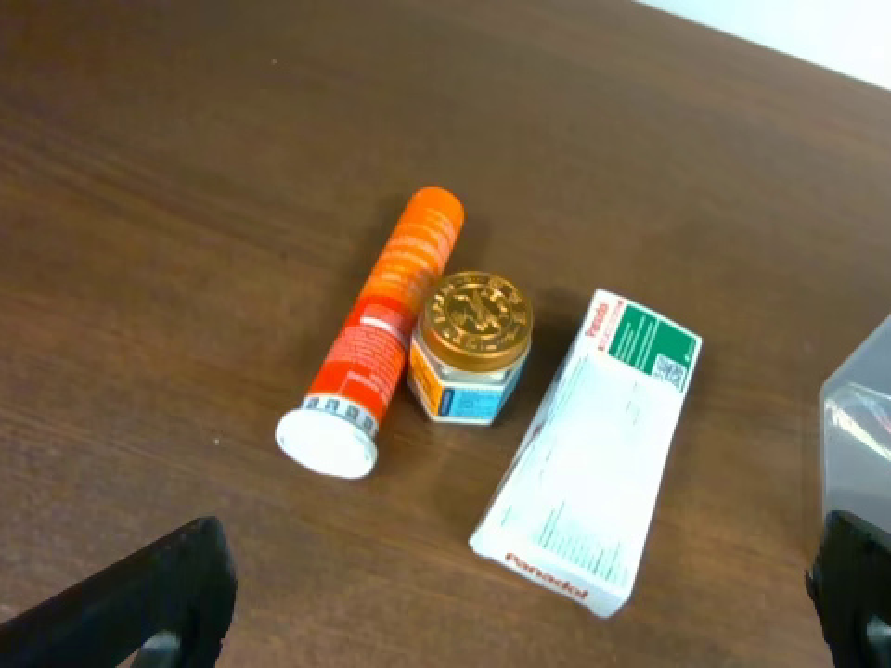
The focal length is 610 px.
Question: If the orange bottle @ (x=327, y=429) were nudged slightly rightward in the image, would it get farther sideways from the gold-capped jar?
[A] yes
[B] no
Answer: [B] no

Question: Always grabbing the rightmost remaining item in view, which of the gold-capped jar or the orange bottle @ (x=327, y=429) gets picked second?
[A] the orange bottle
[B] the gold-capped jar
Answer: [A] the orange bottle

